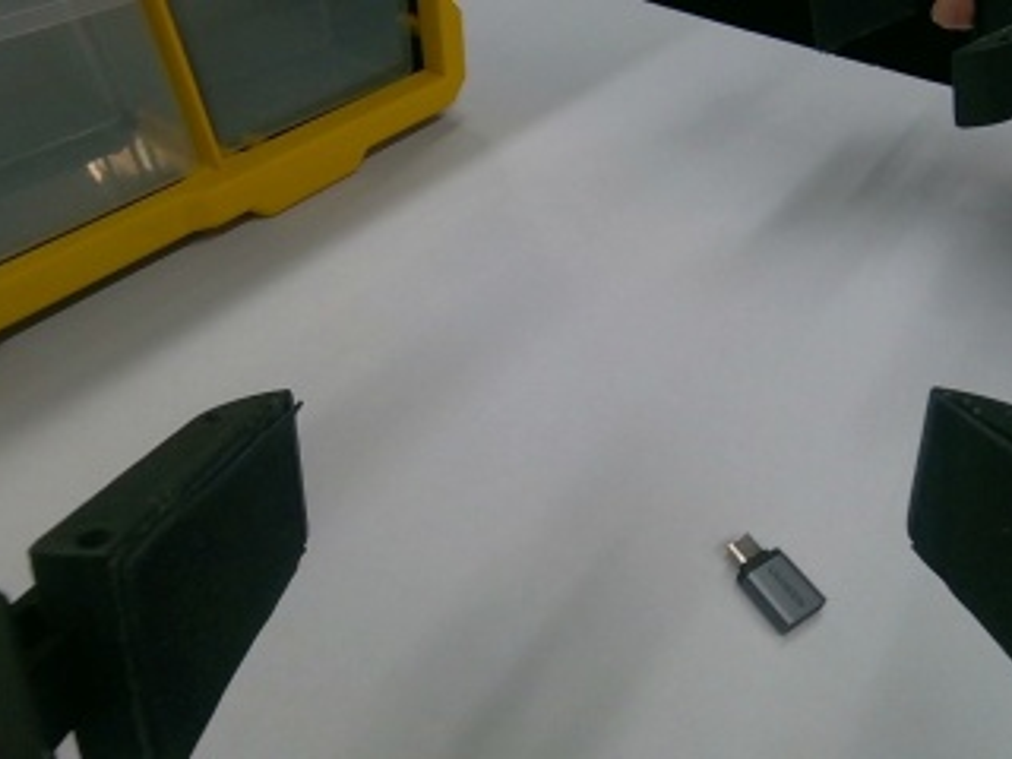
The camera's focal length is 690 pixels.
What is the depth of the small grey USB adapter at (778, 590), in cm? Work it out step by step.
Actual span ~ 2.6 cm
Endpoints: (733, 545), (807, 619)
Apparent span = sqrt((807 - 733)**2 + (619 - 545)**2) = 105 px
Depth = focal length * actual span / apparent span = 690 * 2.6 / 105 = 17.1 cm
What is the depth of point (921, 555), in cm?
9.3
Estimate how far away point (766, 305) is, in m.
0.26
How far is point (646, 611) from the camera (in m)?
0.18
